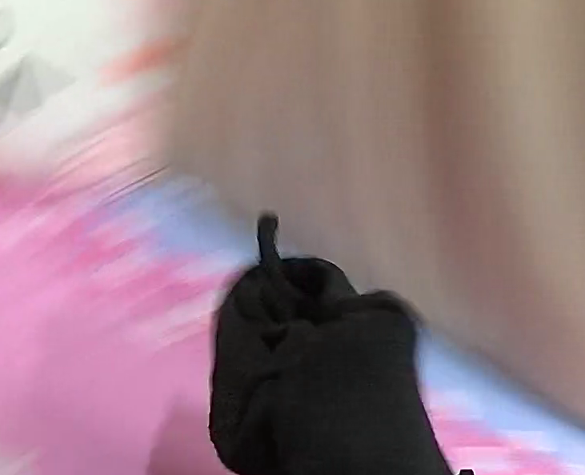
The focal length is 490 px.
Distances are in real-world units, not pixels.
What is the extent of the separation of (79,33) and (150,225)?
23.2 centimetres

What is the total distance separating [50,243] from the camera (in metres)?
0.443

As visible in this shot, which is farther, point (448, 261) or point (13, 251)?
point (448, 261)

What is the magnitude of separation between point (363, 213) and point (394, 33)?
0.198 metres

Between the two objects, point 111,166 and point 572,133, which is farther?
point 111,166

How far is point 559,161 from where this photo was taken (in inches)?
15.94

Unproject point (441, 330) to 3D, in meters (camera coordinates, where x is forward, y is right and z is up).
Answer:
(0.563, 0.176, -0.109)

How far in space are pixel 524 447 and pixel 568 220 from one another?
25.4 centimetres

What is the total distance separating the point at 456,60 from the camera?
0.424m

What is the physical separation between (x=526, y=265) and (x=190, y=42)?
0.455 m

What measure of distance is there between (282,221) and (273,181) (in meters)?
0.050

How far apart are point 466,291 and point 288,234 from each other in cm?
22.1

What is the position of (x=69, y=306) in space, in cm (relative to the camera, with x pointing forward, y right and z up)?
(38.3, -18.8, -4.5)

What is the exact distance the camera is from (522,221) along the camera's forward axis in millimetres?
440

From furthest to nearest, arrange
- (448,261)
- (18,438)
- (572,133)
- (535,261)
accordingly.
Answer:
(448,261)
(535,261)
(572,133)
(18,438)

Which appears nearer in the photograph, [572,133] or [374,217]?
[572,133]

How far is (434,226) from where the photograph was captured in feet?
1.650

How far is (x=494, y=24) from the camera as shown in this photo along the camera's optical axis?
39.5 centimetres

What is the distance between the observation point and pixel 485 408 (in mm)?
500

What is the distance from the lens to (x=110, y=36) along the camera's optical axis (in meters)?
0.481

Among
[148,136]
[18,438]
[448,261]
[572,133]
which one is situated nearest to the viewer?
[18,438]

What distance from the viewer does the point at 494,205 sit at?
17.77 inches

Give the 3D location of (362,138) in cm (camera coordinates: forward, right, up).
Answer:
(50.5, 6.8, 10.3)
